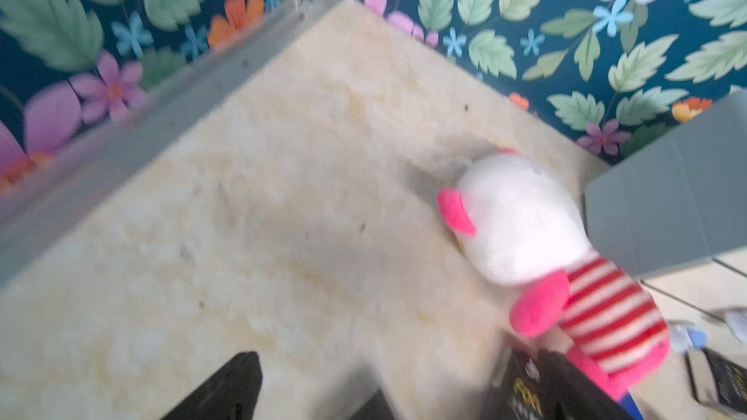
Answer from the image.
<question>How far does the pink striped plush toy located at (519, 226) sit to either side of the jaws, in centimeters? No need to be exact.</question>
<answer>right by 8</answer>
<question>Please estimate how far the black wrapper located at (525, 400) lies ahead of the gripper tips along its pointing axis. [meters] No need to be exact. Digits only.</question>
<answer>0.06</answer>
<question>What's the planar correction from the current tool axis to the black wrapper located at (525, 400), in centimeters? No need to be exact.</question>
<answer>right by 9, down by 13</answer>
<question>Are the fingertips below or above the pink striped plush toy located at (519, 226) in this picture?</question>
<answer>below</answer>
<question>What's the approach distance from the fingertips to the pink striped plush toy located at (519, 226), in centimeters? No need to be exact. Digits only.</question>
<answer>12</answer>
